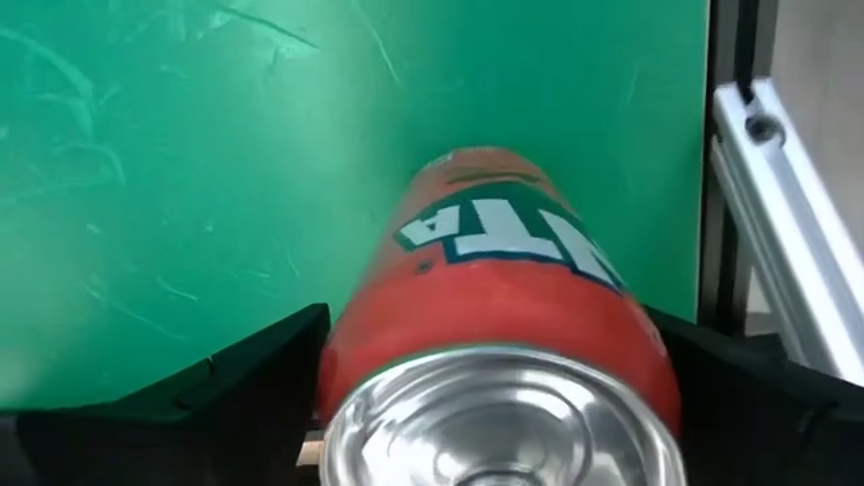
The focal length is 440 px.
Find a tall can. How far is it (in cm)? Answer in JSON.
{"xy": [496, 377], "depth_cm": 6.3}
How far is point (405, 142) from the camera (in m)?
0.148
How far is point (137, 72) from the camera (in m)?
0.140
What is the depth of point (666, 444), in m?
0.065
